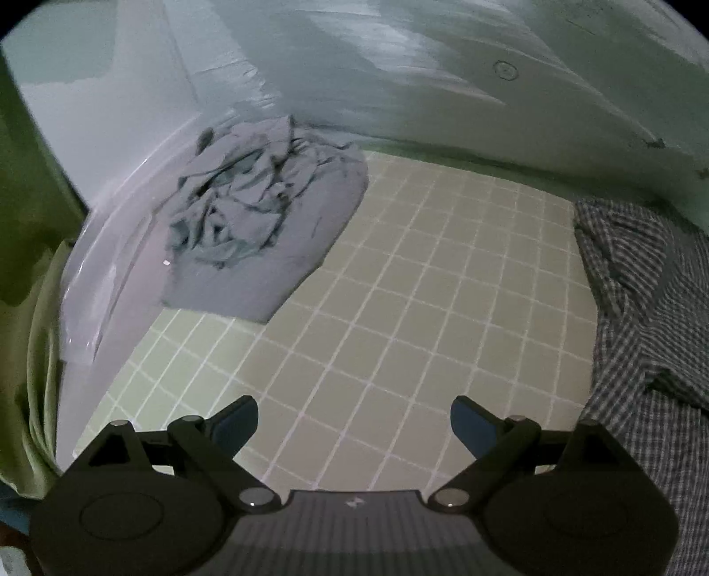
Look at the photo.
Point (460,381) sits 26.2 centimetres from the camera.
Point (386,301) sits 31.6 centimetres from the camera.
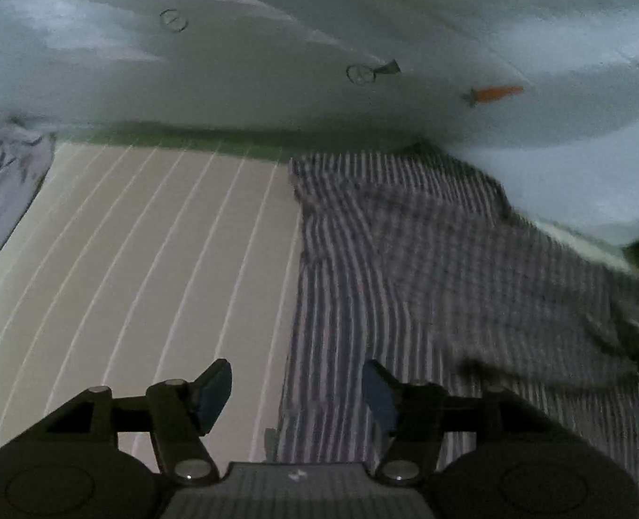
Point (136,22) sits 24.4 centimetres from the camera.
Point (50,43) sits 24.7 centimetres from the camera.
